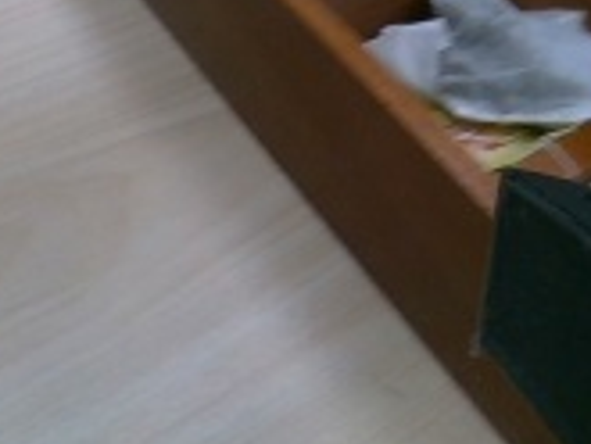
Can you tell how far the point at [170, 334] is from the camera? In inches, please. 7.1 inches.
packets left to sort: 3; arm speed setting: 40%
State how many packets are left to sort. 3 packets
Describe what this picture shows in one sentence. A blurry close-up shows part of an open brown wooden box holding pale crumpled packets and a yellowish one, on a light wood-grain surface, with a dark angular object at the right edge.
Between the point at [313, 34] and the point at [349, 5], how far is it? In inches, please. 0.8 inches.
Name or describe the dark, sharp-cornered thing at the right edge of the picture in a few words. a dark greenish-black angular object, unclear what
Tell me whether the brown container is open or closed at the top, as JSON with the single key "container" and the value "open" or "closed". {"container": "open"}
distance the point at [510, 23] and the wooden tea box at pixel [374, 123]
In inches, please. 1.6 inches.
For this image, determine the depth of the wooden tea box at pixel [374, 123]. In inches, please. 6.6 inches.
